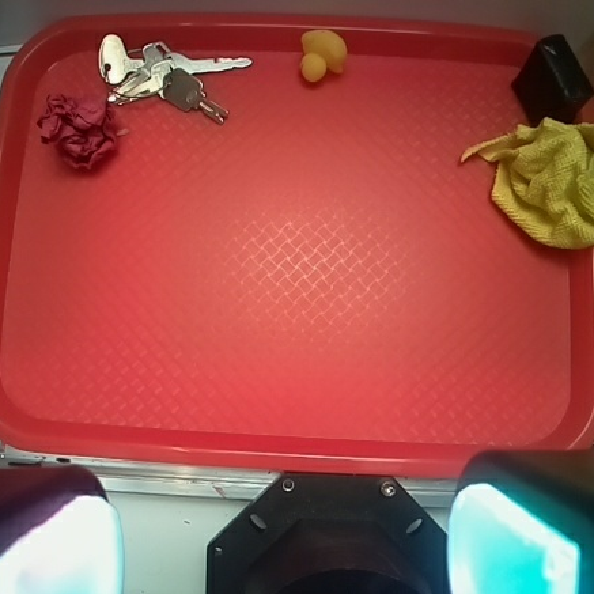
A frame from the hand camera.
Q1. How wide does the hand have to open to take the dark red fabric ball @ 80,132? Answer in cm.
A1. About 5.7cm

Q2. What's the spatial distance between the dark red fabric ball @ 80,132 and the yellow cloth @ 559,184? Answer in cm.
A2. About 30.7cm

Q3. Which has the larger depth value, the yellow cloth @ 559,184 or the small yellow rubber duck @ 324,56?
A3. The small yellow rubber duck

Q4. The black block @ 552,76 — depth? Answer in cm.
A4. About 26.9cm

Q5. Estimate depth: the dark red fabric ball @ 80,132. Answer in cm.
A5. About 29.6cm

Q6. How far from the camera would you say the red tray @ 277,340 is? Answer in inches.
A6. About 11.7in

